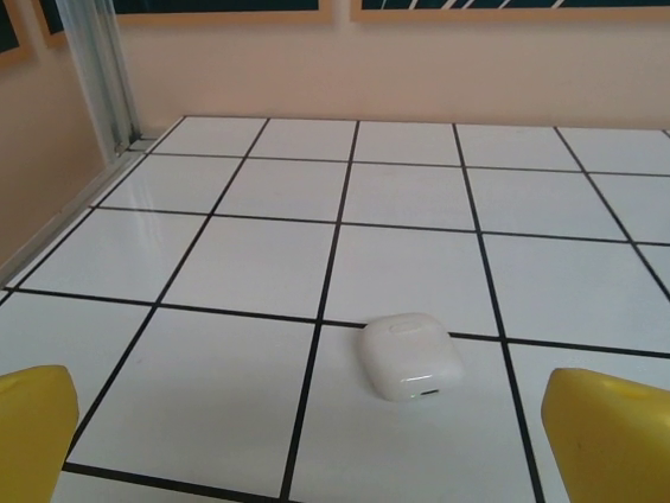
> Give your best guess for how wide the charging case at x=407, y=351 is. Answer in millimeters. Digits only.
45
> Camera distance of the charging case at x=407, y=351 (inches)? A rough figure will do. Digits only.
9
